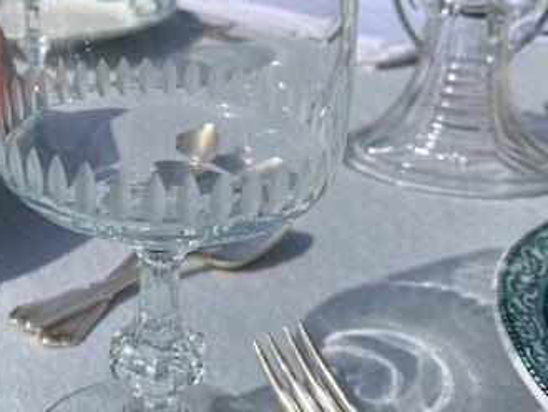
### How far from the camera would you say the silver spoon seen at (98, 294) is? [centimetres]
48.7 centimeters.

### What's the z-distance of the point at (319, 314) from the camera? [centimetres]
48.6 centimeters.

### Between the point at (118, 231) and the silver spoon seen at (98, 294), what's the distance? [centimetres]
9.8 centimeters.

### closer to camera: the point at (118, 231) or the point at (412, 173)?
The point at (118, 231).

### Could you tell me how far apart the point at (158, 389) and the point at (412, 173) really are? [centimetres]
22.1 centimeters.

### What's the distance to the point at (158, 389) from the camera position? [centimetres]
42.0 centimeters.

